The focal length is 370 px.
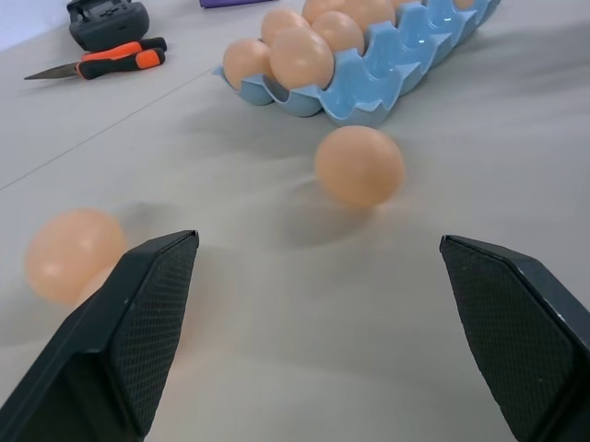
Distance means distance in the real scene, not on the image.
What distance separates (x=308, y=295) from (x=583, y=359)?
105 millimetres

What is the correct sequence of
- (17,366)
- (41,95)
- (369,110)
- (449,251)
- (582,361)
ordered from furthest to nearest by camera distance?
1. (41,95)
2. (369,110)
3. (17,366)
4. (449,251)
5. (582,361)

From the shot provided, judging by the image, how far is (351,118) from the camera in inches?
9.10

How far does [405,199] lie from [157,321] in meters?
0.143

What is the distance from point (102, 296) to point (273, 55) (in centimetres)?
23.6

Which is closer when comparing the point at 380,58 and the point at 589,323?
the point at 589,323

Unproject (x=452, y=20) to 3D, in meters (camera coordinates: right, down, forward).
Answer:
(0.121, -0.156, 0.277)

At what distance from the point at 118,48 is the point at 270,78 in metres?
0.258

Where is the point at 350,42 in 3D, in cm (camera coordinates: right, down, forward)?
(4.2, -13.6, 27.3)

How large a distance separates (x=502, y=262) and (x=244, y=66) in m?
0.244

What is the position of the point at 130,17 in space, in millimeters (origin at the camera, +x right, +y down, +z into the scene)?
(-215, -270, 471)

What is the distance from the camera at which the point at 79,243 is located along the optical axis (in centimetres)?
15.9

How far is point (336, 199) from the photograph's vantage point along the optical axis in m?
0.194

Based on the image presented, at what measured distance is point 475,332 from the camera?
3.27 inches

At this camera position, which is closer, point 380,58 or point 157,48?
point 380,58

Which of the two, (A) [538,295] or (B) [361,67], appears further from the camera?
(B) [361,67]

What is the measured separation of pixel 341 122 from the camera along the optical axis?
9.32 inches

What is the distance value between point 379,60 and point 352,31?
4.1 cm

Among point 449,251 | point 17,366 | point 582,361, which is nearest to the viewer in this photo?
point 582,361

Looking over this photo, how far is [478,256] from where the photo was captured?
8.4 cm

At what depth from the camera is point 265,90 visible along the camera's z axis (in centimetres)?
27.4

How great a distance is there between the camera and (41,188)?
261mm

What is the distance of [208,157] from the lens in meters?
0.250
